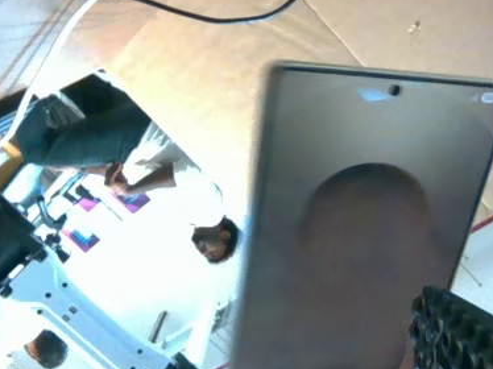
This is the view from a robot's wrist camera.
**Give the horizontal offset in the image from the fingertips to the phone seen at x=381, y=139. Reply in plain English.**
From here, 49mm to the right.

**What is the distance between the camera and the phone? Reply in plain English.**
Around 123mm.

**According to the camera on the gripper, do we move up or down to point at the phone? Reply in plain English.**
Shift up, then it points at the phone.

